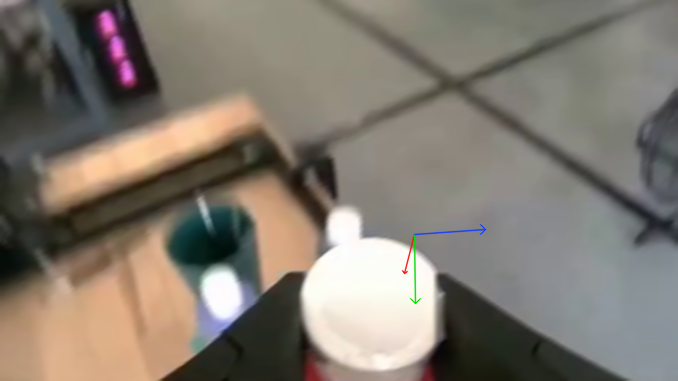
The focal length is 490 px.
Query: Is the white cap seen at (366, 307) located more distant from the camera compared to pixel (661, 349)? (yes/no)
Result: no
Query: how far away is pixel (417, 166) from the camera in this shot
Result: Roughly 6.1 feet.
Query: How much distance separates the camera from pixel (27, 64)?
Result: Pixel (27, 64) sits about 7.0 feet away.
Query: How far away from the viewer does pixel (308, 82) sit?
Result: I'd estimate 7.6 feet.
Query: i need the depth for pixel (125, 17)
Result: Close to 6.5 feet.
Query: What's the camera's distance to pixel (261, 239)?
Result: Roughly 2.0 feet from the viewpoint.
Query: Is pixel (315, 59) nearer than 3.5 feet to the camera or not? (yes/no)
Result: no
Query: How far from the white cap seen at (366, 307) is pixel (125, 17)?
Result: About 7.3 feet apart.
